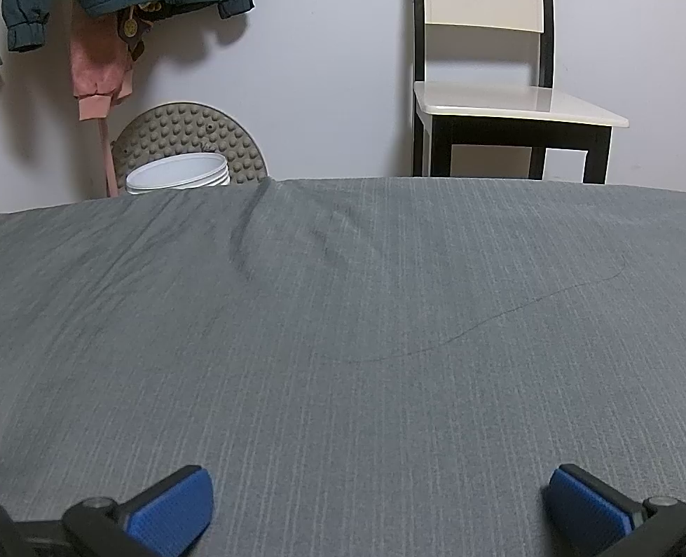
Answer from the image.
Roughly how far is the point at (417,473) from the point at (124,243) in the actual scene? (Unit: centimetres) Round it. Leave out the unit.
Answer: 23
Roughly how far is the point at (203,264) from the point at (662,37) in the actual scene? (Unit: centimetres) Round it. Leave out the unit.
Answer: 168
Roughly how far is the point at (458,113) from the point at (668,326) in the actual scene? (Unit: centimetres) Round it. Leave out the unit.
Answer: 86
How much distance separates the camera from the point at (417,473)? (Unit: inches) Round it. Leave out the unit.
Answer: 6
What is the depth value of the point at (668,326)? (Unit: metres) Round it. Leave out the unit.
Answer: 0.20
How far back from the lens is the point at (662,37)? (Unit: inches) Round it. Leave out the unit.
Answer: 52
